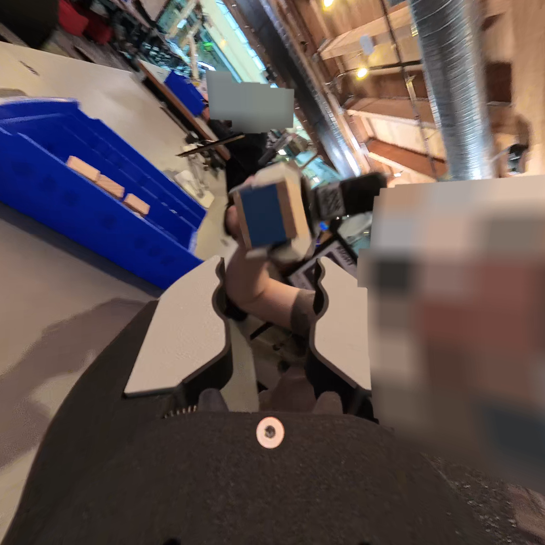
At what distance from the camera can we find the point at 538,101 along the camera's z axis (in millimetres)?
1854

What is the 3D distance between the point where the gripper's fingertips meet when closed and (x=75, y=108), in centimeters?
49.3

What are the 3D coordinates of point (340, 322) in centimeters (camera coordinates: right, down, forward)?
(2.5, 1.8, 8.3)

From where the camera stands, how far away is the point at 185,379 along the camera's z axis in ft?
0.207

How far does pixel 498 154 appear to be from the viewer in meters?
2.511

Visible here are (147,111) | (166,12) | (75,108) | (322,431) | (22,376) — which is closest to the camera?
(322,431)

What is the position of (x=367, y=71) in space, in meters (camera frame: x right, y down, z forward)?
(1.748, -3.707, 4.208)

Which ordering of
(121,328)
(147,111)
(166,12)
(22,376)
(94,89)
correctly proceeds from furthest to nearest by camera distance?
(166,12) > (147,111) > (94,89) > (121,328) > (22,376)

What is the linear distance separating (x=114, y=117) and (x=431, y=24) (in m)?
2.503

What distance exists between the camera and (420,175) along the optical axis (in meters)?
4.468

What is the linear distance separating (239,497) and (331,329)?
5.2 centimetres

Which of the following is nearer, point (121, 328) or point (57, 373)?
point (57, 373)

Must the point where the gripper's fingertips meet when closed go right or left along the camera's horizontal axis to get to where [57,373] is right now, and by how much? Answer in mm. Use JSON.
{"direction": "left", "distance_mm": 212}

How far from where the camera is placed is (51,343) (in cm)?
23.8

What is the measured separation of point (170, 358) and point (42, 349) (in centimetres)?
26.1

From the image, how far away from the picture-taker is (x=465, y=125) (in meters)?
2.295

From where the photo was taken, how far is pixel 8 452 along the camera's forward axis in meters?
0.175

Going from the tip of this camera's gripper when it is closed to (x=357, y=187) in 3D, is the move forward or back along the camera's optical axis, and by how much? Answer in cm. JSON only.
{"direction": "forward", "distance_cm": 11.4}

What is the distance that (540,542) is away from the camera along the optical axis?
0.212 metres

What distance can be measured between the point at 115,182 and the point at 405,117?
472.1 cm

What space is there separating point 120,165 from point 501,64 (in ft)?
12.756

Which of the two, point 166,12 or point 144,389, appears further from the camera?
point 166,12

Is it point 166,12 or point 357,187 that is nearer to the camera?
point 357,187

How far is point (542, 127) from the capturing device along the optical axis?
1.965 metres

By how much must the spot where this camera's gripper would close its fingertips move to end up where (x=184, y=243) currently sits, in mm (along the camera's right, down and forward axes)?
(-195, -57, 367)

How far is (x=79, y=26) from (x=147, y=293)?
4.882 m

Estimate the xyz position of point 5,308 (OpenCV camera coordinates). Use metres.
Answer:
(-0.264, 0.036, 0.226)
